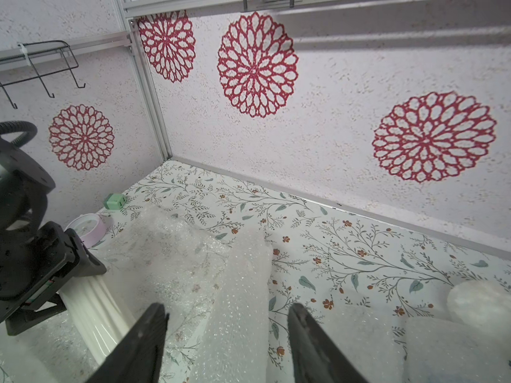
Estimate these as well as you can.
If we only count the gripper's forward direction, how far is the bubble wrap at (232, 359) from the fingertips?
9.0 cm
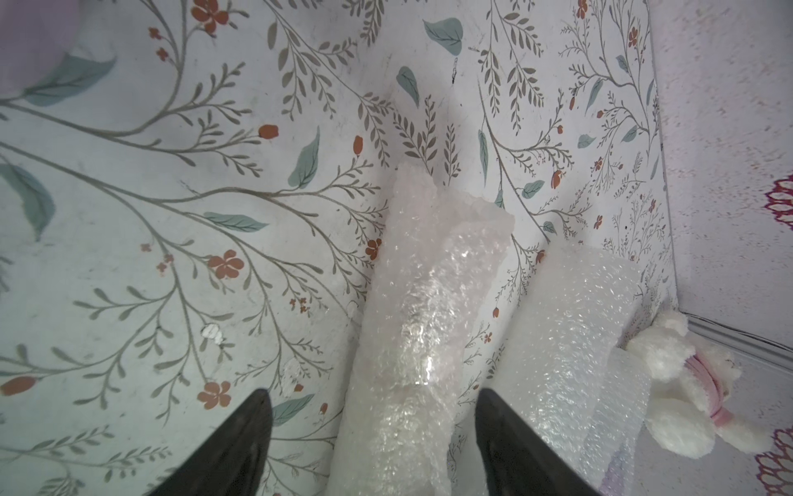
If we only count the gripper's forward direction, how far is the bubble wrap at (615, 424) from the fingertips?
15.0 cm
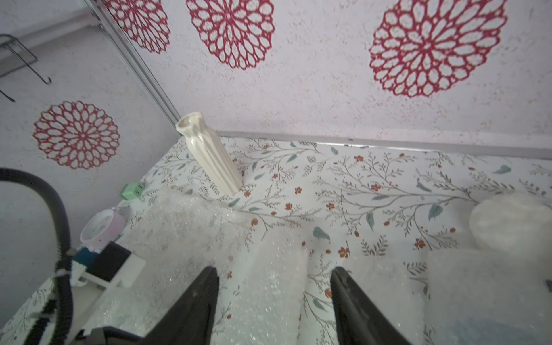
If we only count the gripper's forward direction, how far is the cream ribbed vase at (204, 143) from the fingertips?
27.3 cm
